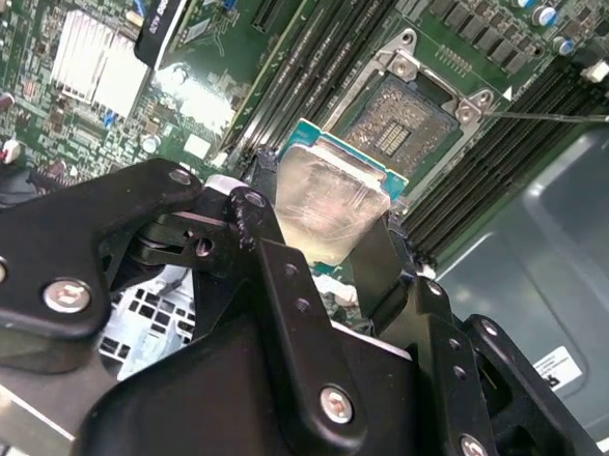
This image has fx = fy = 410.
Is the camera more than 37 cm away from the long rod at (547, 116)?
no
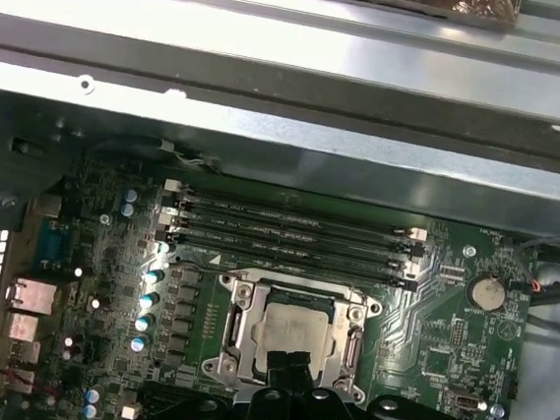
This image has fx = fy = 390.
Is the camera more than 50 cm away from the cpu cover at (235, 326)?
no
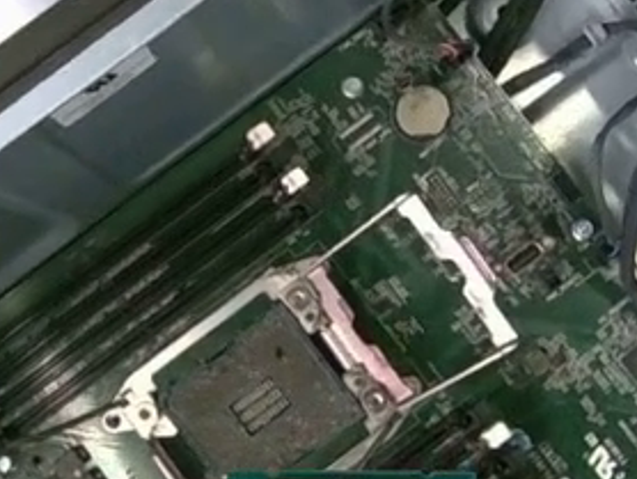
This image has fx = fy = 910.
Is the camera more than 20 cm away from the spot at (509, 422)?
yes
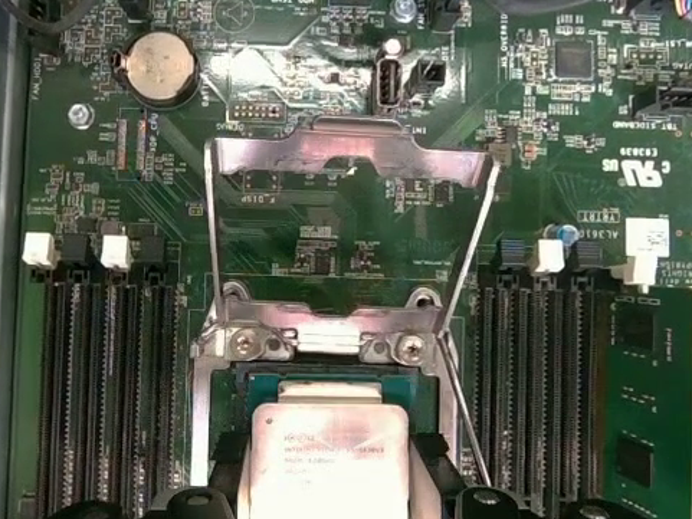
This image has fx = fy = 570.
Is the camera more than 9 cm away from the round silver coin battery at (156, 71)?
yes
